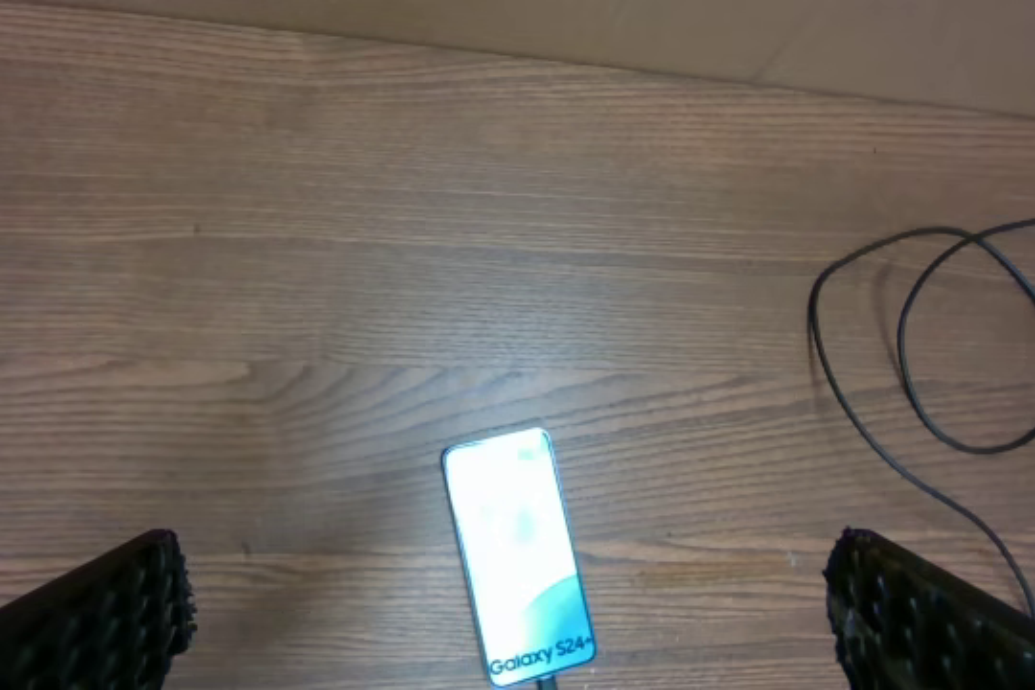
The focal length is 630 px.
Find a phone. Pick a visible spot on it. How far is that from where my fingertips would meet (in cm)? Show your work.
Where the fingertips would meet: at (482, 566), depth ~ 9.5 cm
Phone: at (501, 476), depth ~ 42.5 cm
Forward = object depth - fingertip depth = 42.5 - 9.5 = 33.0 cm
Right of the fingertips ~ 1.0 cm
Down from the fingertips ~ 5.5 cm
Total distance = sqrt(forward**2 + right**2 + down**2) = sqrt(33.0**2 + 1.0**2 + 5.5**2) = 33.5 cm
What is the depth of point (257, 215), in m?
0.44
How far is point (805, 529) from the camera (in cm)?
46.8
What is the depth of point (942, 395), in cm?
51.4
